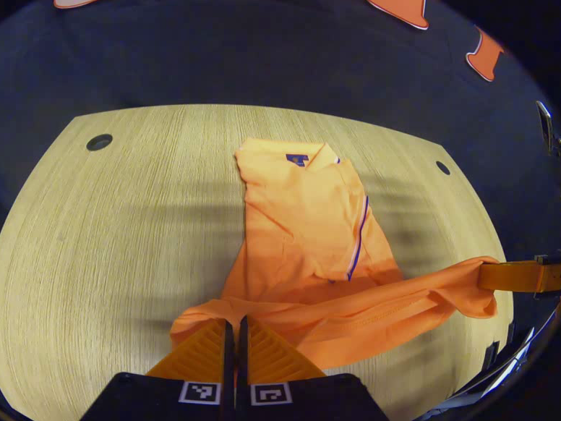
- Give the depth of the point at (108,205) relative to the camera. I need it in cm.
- 25.7 cm
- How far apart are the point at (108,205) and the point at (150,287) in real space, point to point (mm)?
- 154 mm
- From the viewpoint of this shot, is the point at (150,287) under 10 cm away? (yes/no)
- no
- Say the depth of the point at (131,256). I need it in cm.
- 22.4 cm
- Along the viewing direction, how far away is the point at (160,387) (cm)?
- 5.1 cm
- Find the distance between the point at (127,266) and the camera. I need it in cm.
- 21.5 cm
